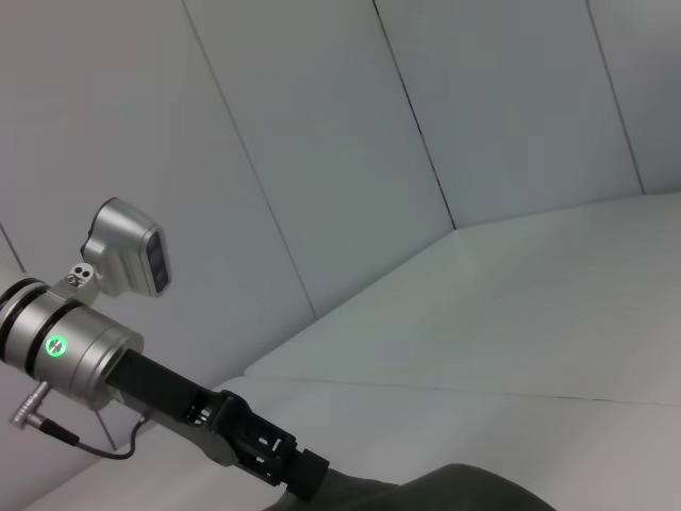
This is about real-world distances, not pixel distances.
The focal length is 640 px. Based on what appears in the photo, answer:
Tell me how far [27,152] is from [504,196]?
2.712 feet

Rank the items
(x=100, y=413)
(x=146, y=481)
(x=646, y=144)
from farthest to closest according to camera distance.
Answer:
(x=646, y=144) → (x=100, y=413) → (x=146, y=481)

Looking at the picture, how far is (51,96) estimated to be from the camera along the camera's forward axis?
885 mm

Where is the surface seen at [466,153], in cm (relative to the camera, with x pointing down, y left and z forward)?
(-20.5, -23.6, 127.6)

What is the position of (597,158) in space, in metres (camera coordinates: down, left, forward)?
(-0.167, -0.420, 1.090)

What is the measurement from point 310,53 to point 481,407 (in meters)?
0.81

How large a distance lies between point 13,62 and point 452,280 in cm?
69.2

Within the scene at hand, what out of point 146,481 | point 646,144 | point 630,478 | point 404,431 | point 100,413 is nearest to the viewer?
point 630,478

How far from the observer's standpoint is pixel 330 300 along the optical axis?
1165 millimetres

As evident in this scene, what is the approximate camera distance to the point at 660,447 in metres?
0.44

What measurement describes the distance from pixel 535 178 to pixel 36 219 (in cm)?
82.9

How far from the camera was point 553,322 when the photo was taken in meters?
0.71

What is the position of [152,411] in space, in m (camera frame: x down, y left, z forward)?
(0.104, 0.131, 0.438)

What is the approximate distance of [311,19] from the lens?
3.917 ft

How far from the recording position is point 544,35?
1.07 m

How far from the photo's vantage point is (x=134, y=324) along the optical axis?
3.047 ft

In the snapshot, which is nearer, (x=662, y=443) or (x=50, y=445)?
(x=662, y=443)

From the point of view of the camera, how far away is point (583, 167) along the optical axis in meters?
1.11

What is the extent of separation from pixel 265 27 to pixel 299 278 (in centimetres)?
44.2

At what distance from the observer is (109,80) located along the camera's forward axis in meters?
0.94

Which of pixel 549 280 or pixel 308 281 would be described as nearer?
pixel 549 280

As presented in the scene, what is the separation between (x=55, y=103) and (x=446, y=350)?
0.62m

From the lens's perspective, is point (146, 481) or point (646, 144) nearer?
point (146, 481)
